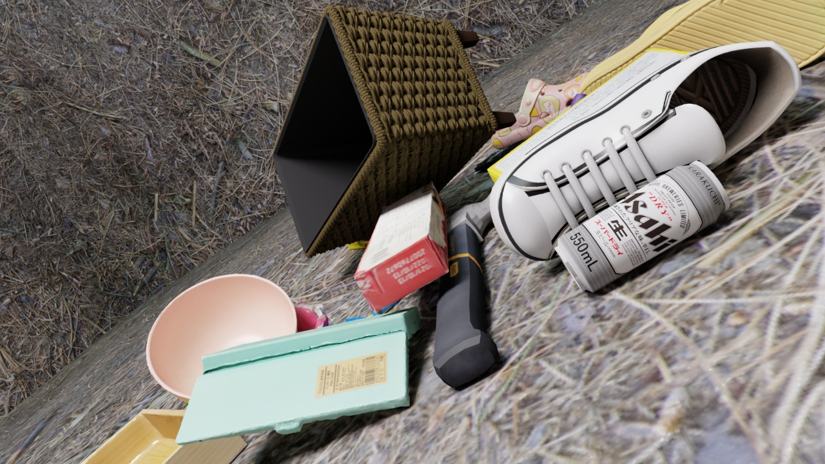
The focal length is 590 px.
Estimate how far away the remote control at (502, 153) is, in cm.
89.2
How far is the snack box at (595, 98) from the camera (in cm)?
53.1
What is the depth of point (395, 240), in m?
0.584
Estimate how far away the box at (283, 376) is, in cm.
48.8
